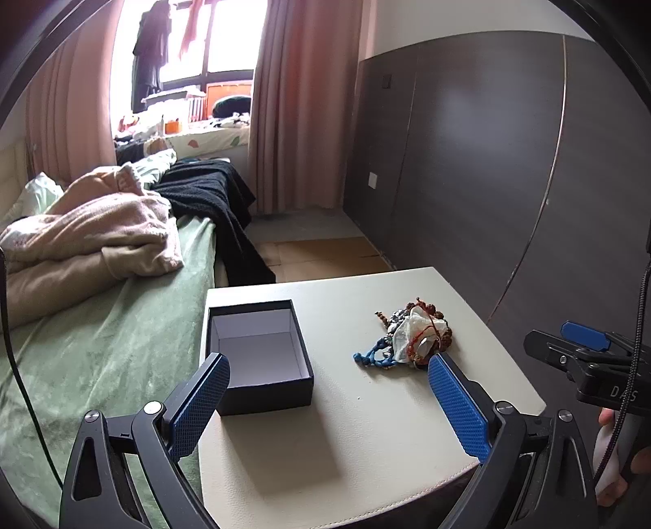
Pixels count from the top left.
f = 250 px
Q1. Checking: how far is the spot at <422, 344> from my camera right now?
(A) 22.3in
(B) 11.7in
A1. (B) 11.7in

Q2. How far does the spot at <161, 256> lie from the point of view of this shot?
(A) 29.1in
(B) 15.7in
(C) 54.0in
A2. (B) 15.7in

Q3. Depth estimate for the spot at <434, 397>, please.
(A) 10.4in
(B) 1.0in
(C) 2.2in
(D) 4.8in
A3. (A) 10.4in

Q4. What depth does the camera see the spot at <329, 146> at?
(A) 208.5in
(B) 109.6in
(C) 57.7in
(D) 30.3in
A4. (C) 57.7in

